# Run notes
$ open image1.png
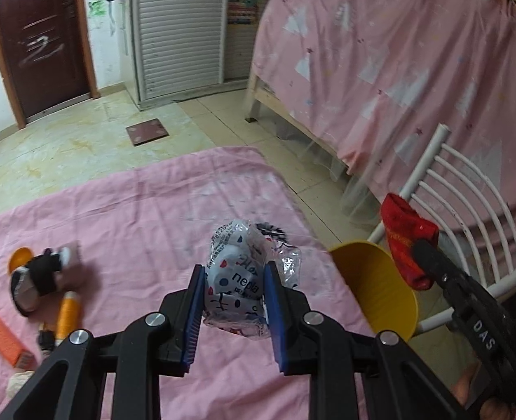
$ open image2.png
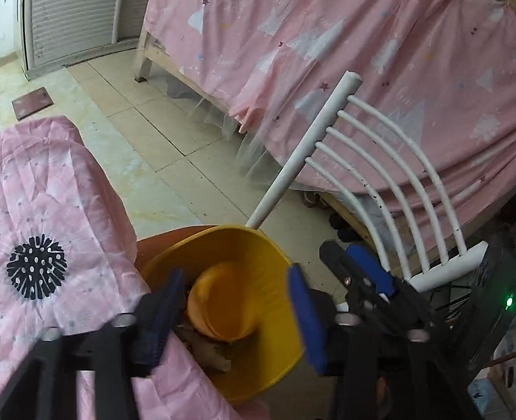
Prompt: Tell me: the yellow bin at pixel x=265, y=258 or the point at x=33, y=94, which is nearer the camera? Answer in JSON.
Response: {"estimate": "yellow bin at pixel x=265, y=258"}

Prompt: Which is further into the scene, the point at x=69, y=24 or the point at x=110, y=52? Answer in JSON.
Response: {"estimate": "point at x=110, y=52"}

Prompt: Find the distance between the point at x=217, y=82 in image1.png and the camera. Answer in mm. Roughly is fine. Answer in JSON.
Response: {"estimate_mm": 2042}

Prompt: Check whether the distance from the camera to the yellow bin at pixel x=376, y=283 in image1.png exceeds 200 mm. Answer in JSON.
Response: {"estimate": true}

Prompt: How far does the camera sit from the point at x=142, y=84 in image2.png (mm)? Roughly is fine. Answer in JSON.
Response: {"estimate_mm": 1420}

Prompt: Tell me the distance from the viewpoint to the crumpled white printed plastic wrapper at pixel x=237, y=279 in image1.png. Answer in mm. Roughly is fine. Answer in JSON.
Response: {"estimate_mm": 112}

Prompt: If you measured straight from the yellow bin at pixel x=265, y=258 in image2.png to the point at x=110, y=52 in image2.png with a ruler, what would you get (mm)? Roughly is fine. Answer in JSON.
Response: {"estimate_mm": 2115}

